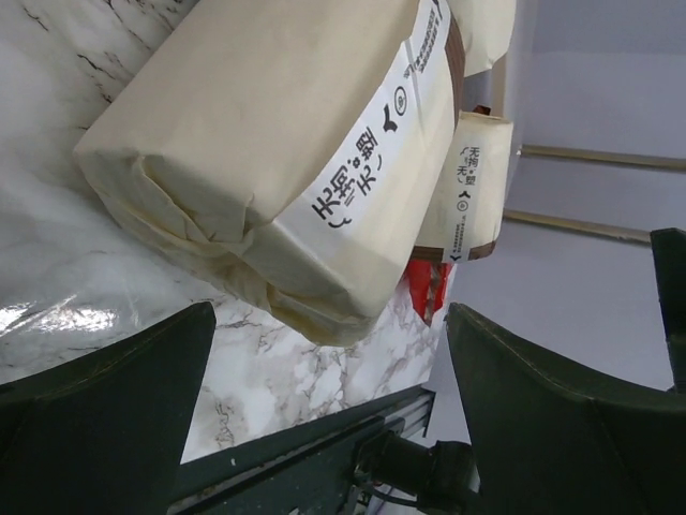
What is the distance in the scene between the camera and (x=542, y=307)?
78.5 cm

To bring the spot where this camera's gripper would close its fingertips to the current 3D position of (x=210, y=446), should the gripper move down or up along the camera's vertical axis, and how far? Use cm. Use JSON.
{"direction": "down", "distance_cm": 8.9}

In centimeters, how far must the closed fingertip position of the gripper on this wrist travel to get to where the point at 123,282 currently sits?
8.8

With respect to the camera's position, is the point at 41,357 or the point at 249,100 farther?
the point at 41,357

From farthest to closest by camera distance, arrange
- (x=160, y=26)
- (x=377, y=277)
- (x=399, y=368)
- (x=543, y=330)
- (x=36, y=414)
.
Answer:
1. (x=543, y=330)
2. (x=399, y=368)
3. (x=160, y=26)
4. (x=377, y=277)
5. (x=36, y=414)

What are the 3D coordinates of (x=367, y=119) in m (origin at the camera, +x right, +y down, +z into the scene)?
(0.006, -0.038, 0.112)

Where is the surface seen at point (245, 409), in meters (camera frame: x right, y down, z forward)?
(-0.064, 0.095, 0.270)

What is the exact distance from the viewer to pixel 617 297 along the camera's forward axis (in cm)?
74.0

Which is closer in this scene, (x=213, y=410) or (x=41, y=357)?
(x=41, y=357)

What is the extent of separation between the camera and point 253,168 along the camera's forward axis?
0.097 m

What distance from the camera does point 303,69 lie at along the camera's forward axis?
10.4 cm

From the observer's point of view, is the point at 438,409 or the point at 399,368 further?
the point at 438,409

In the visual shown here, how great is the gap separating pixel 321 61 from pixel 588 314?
2.624 ft

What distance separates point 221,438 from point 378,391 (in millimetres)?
301

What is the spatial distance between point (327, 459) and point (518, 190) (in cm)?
65.6

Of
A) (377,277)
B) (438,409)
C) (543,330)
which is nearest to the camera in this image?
(377,277)

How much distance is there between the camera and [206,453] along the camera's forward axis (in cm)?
24.3

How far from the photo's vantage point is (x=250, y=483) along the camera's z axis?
30.0cm

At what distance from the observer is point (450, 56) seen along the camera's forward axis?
143mm

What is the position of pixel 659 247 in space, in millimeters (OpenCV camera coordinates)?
(182, -9, 240)

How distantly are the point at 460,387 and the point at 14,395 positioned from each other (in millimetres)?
114

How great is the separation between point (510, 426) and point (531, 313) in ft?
2.514

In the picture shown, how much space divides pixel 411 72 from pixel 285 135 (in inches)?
1.88

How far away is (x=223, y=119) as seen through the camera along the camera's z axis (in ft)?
0.318

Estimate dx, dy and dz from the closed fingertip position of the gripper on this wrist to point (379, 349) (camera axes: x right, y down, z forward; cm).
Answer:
(4.6, 8.3, 34.4)

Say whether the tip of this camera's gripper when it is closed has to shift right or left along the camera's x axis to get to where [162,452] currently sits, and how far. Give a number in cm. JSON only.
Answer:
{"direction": "left", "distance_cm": 4.2}

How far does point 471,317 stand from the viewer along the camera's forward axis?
128 millimetres
